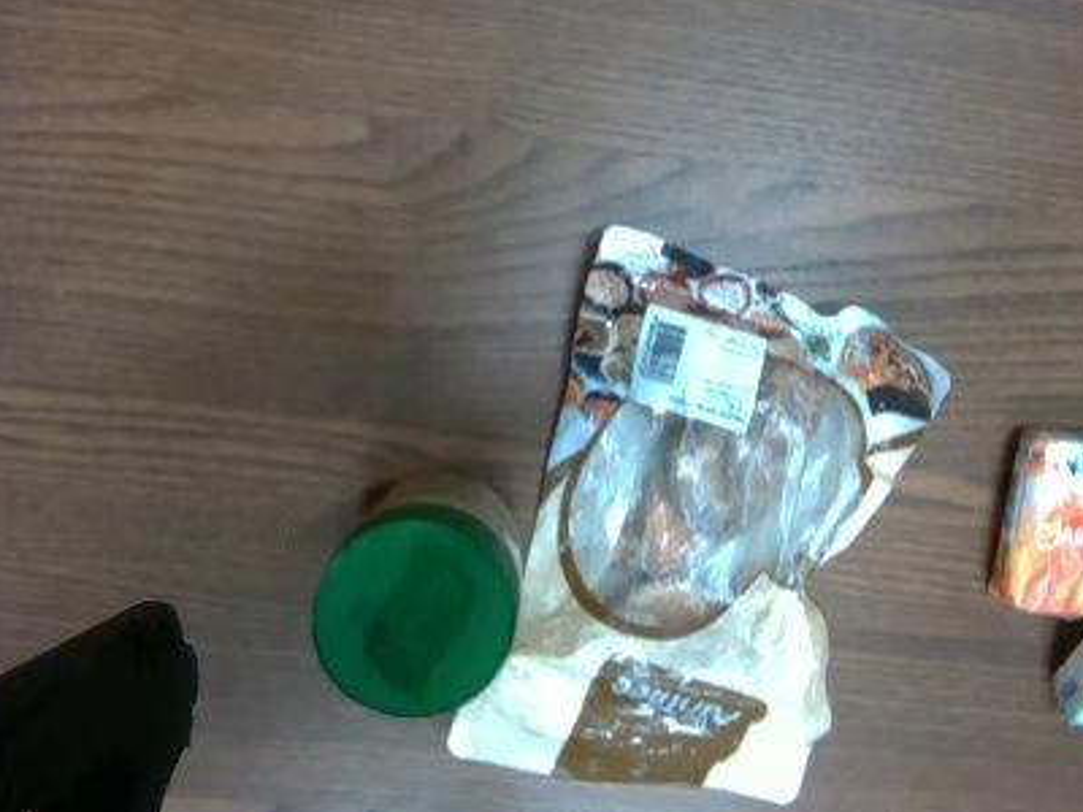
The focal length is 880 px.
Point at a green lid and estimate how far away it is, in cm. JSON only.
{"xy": [421, 583], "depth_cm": 28.1}
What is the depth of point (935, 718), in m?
0.391
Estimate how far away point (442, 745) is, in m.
0.369
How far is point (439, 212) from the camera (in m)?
0.361
